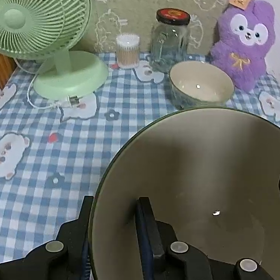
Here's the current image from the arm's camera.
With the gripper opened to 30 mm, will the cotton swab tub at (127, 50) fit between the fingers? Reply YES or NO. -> NO
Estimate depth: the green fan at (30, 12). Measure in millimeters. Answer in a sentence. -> The estimated depth of the green fan at (30, 12) from the camera is 272 mm.
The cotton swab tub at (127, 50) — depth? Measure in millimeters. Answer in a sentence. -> The distance between the lens and the cotton swab tub at (127, 50) is 482 mm.
